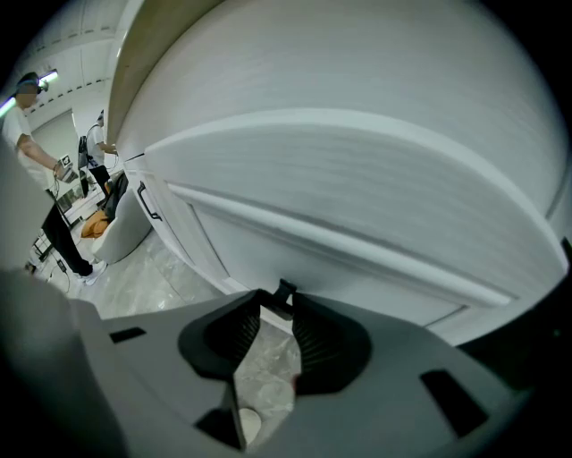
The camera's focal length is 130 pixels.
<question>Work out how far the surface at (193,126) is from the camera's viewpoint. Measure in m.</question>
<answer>The camera is 0.070 metres from the surface at (193,126).</answer>
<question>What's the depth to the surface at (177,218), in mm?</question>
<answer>209 millimetres, roughly.</answer>
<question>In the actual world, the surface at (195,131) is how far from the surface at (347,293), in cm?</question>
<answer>Somewhere around 15.7 centimetres.</answer>
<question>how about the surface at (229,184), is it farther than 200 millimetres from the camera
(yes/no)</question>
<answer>no</answer>
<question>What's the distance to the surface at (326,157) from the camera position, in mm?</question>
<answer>It's roughly 44 millimetres from the lens.</answer>
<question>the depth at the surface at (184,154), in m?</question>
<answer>0.089 metres.</answer>
